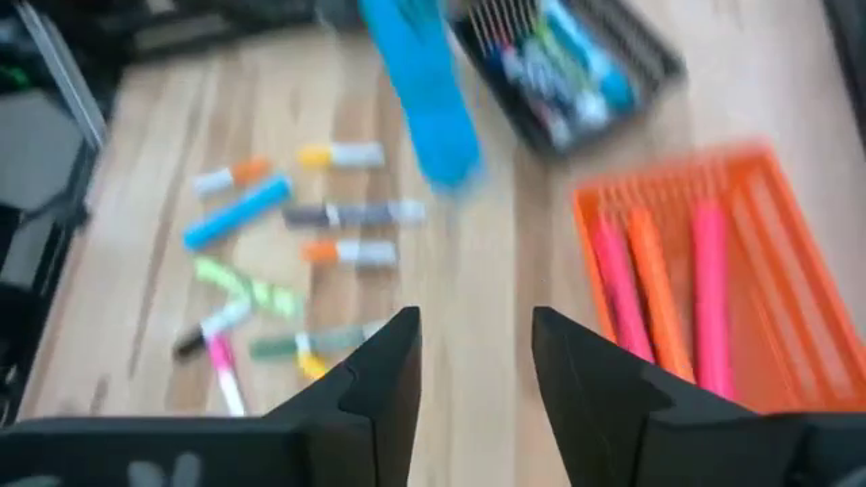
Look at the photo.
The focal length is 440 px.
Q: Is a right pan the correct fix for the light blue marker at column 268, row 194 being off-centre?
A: no
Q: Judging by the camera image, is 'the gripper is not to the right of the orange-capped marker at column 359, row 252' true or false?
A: false
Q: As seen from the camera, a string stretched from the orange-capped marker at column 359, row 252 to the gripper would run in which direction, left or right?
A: right
